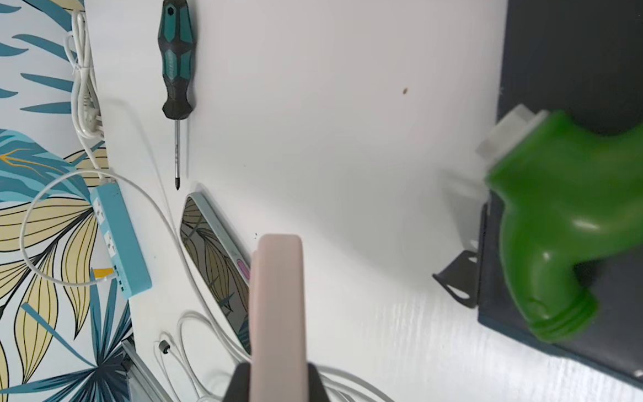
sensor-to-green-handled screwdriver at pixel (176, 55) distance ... 0.296 m
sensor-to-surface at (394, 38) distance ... 0.196 m
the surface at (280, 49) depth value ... 0.246 m
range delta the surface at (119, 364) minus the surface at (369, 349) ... 0.458 m
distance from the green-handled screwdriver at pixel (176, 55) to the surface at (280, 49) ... 0.109 m
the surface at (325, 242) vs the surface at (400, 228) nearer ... the surface at (400, 228)
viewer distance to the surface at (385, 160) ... 0.218 m
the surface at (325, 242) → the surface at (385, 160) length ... 0.076 m
